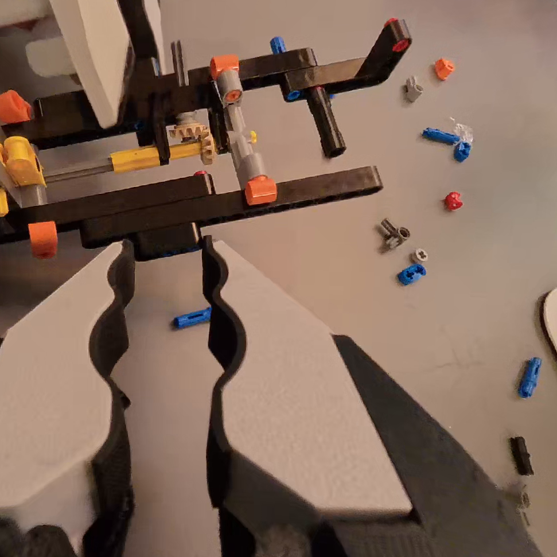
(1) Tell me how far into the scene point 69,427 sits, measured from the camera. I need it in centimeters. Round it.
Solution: About 7 cm.
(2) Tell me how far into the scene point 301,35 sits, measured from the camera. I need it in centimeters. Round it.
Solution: About 32 cm.
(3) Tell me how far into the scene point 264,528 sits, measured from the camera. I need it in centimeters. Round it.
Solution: About 7 cm.
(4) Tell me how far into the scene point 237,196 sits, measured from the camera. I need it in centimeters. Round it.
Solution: About 15 cm.
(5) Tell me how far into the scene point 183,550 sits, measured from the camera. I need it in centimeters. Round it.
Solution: About 15 cm.
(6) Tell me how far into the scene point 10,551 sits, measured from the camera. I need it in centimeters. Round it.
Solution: About 5 cm.
